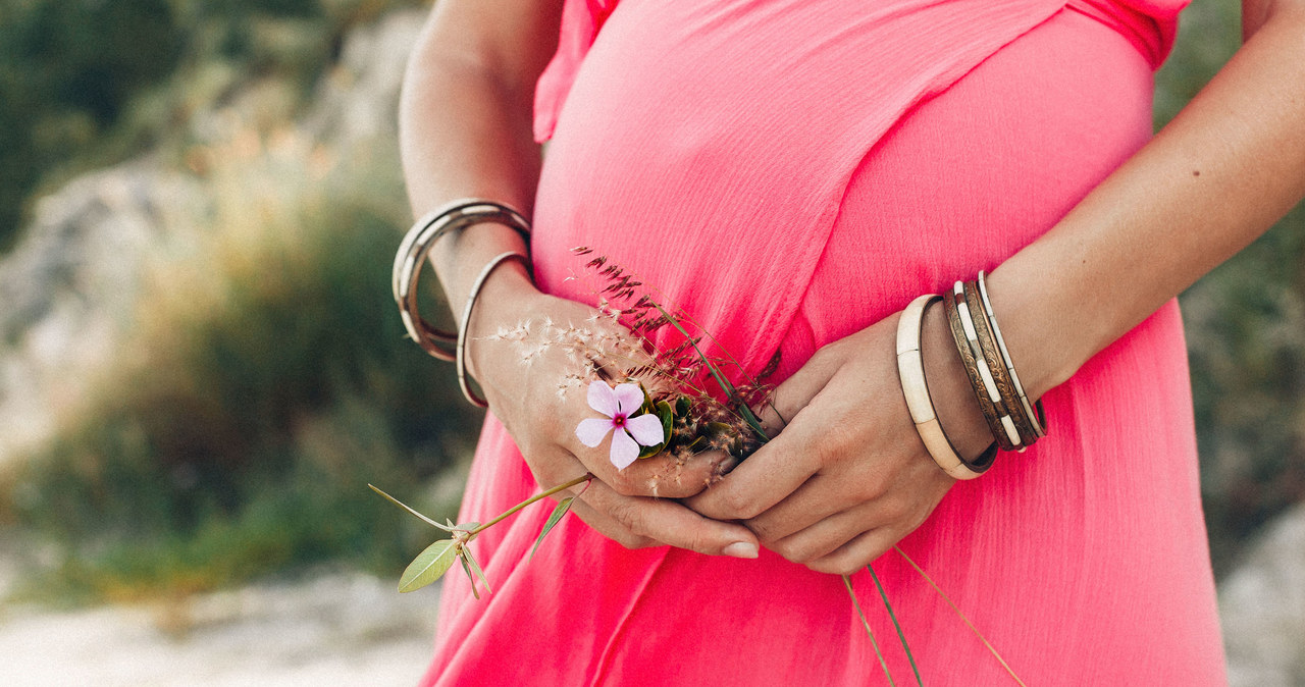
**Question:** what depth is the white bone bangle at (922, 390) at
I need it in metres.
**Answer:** 0.383

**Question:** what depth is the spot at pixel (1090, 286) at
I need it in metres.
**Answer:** 0.398

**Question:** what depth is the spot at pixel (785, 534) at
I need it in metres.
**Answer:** 0.410

